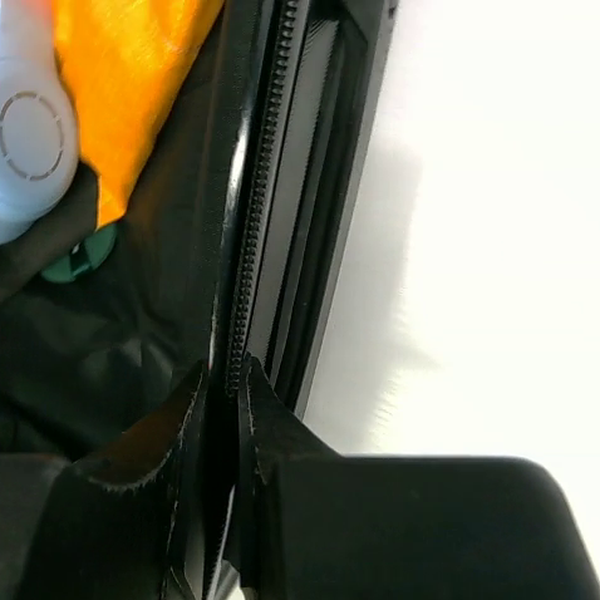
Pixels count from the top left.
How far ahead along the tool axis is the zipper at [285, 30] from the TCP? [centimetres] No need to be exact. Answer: 4
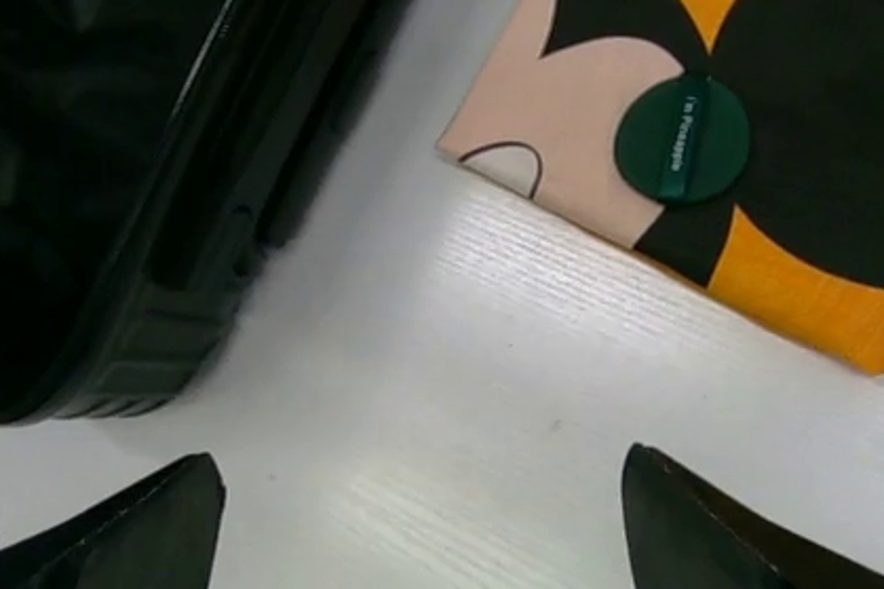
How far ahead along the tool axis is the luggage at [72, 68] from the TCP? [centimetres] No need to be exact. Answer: 33
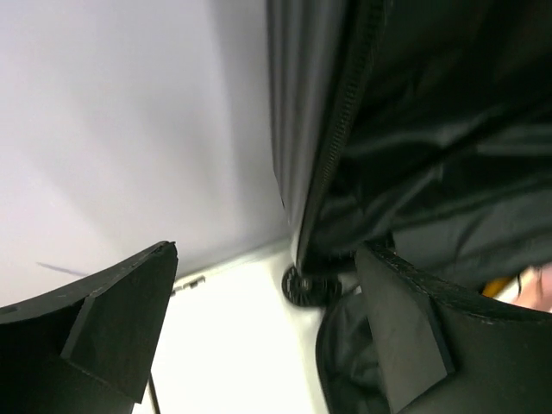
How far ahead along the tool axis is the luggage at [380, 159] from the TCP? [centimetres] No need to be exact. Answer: 15
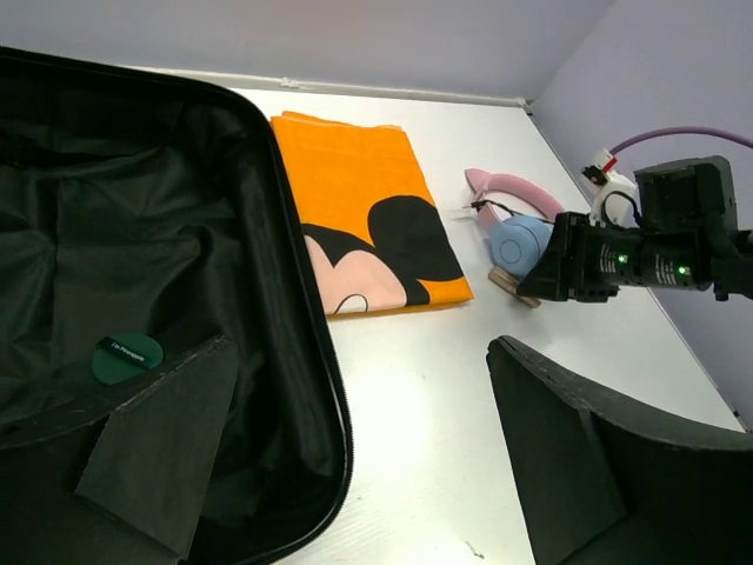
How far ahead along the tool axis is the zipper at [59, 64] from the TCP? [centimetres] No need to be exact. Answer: 32
